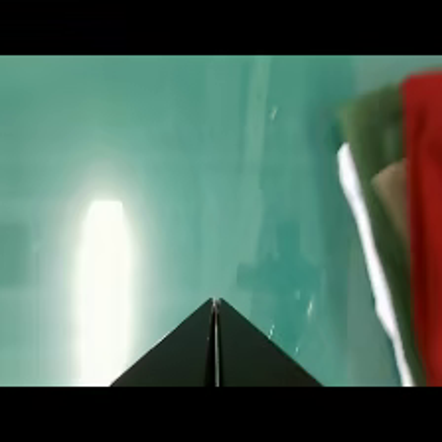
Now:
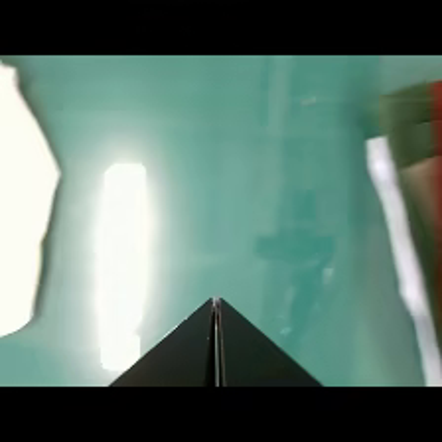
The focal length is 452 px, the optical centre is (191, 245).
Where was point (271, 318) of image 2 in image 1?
hidden
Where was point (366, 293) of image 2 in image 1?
[341, 309]
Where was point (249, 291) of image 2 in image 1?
hidden
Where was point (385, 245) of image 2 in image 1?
[358, 259]
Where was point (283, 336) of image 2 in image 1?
hidden
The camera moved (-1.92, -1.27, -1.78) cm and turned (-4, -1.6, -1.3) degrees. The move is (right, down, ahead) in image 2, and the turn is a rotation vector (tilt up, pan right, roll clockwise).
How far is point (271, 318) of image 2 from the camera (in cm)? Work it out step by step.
Match in image 1: hidden, so can't triangulate
Depth: about 45.9 cm
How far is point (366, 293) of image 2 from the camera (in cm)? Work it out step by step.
Match in image 1: (341, 309)
Lens distortion: small
Without the rotation = (341, 309) rotated by (4, 1.6, 1.3) degrees = (353, 281)
Disparity in x = 353 - 366 = -13 px
Pixels from centre = 353 - 191 = 162 px
Depth = (focal length * move right - pixels from centre * move ahead) / disparity = (452 * (-1.92) - 162 * (-1.78)) / (-13) = (-867.84 - (-288.36)) / (-13) = -579.48 / (-13) = 44.6 cm
